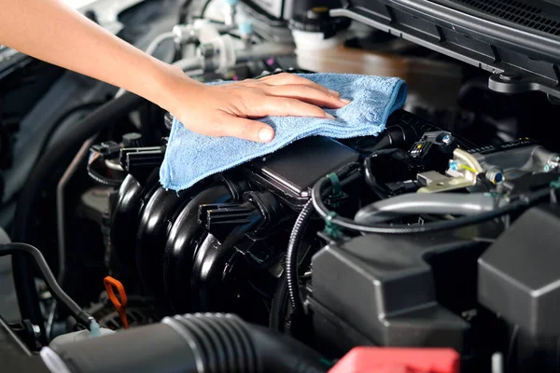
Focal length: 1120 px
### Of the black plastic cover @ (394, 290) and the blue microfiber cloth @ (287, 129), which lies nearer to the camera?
The black plastic cover, by the look of it.

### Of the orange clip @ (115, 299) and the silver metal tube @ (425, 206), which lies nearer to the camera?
The silver metal tube, by the look of it.

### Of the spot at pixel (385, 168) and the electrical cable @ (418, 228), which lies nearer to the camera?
The electrical cable @ (418, 228), by the look of it.

